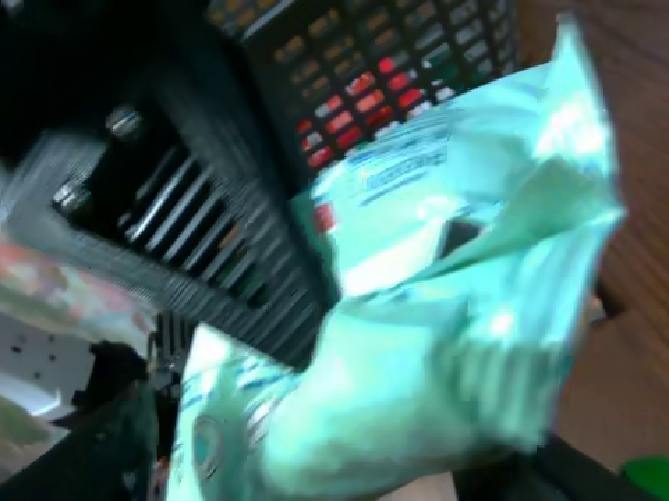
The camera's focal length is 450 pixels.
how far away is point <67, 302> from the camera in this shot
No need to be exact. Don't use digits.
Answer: One hundred one centimetres.
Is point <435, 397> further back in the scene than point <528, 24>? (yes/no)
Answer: No.
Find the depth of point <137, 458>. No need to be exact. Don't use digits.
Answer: Eight centimetres.
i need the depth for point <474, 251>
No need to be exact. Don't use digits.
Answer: Six centimetres.
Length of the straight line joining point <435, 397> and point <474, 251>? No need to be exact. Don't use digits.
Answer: Two centimetres.
